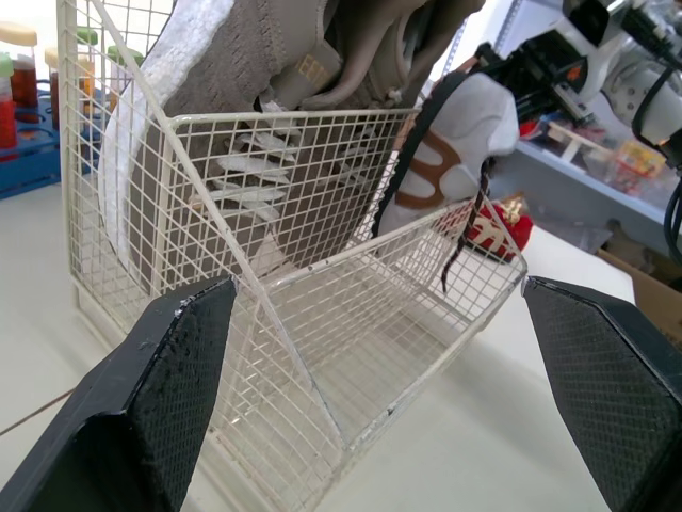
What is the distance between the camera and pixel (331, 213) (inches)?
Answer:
13.8
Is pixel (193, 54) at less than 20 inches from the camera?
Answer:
Yep.
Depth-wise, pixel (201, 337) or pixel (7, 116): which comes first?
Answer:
pixel (201, 337)
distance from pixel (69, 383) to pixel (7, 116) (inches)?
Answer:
9.6
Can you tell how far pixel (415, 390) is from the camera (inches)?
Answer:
7.9
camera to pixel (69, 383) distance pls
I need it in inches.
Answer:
10.2
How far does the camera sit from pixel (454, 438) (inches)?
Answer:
12.6
